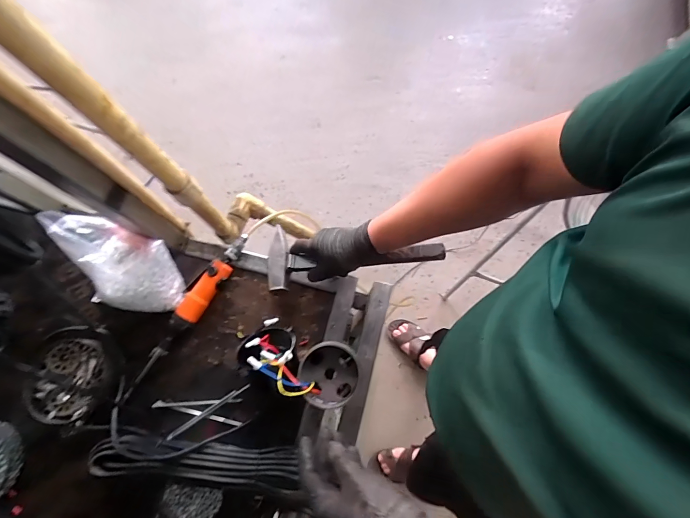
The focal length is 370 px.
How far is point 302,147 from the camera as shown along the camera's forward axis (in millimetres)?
1725

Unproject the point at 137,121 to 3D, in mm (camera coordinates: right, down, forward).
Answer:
(-918, -608, 1621)

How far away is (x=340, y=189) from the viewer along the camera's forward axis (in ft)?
5.34

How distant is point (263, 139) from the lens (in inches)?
67.52

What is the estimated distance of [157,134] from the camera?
1676mm

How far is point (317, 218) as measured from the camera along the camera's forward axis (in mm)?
1564

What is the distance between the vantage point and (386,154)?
1.70m

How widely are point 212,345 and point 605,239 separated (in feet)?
2.01

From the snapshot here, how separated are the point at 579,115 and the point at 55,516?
2.997 ft

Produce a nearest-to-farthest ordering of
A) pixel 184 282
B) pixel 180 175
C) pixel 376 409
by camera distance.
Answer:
pixel 180 175
pixel 184 282
pixel 376 409

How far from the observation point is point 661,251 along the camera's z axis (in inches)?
8.87

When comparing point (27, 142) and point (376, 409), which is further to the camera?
point (376, 409)

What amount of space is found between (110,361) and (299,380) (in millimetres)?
368

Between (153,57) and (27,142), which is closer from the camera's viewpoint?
(27,142)

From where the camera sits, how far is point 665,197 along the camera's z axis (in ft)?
0.77

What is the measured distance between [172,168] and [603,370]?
51.0 centimetres

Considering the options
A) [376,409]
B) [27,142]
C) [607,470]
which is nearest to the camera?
[607,470]

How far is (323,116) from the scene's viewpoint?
5.916ft

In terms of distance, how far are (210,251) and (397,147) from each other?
123.0 centimetres

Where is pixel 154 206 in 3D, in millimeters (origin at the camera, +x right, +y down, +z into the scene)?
(-304, -83, 585)

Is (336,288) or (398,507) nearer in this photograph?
(398,507)

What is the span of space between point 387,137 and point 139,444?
1532 millimetres

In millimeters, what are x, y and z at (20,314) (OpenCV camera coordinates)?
(-594, 102, 671)
